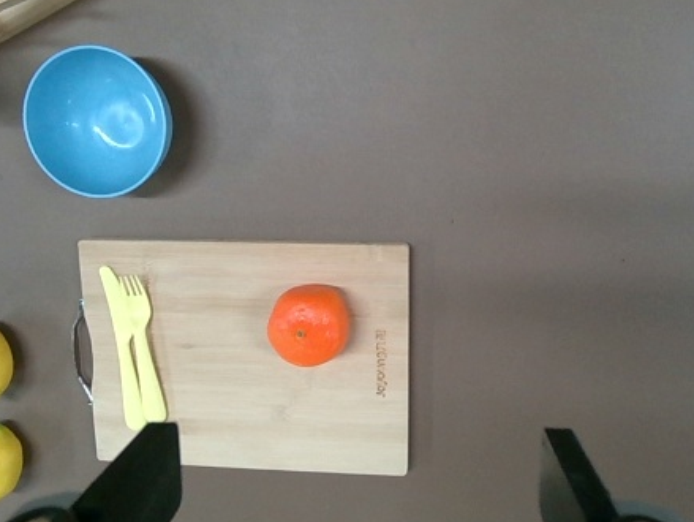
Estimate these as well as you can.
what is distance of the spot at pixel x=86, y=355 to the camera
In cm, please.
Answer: 66.8 cm
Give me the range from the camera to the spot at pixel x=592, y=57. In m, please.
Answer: 0.532 m
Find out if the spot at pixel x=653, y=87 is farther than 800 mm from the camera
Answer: No
